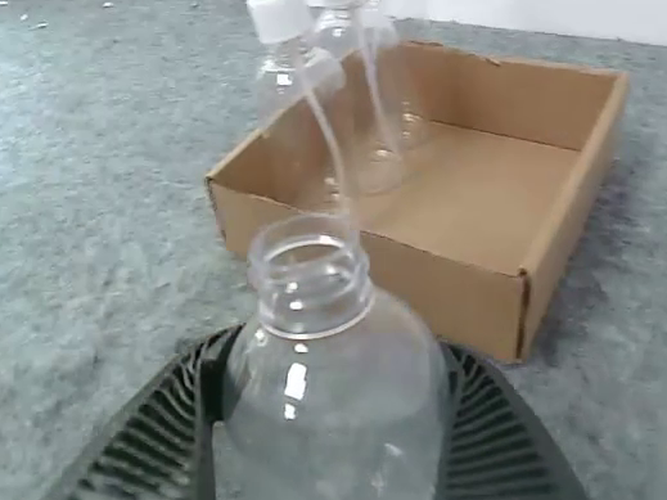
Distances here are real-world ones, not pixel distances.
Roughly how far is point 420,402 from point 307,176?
20.3 cm

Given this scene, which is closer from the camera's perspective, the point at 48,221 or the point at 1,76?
the point at 48,221

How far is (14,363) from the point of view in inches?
10.70

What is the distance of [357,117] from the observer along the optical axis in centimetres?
32.1

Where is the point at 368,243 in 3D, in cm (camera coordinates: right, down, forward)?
(1.4, -0.3, 22.8)

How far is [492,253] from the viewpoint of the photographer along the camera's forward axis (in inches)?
10.93

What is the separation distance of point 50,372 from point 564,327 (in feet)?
0.74

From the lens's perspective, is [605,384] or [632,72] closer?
[605,384]

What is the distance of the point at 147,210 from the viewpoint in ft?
1.11

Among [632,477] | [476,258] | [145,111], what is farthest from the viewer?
[145,111]

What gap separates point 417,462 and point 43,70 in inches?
19.59

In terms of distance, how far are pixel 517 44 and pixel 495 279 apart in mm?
279

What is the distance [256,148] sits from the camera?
11.75 inches

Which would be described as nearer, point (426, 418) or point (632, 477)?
point (426, 418)

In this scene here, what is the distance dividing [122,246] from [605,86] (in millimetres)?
266

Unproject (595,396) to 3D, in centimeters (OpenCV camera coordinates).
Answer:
(10.0, 5.6, 22.3)

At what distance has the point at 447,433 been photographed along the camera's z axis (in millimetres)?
100

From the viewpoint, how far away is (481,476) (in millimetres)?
89

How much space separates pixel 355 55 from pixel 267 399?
8.47 inches

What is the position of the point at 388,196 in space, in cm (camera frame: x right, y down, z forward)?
(3.1, -3.0, 31.9)

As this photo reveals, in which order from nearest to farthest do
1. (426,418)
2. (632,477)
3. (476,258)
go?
(426,418), (632,477), (476,258)

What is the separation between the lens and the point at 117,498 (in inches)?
3.32

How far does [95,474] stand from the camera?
8.8 centimetres
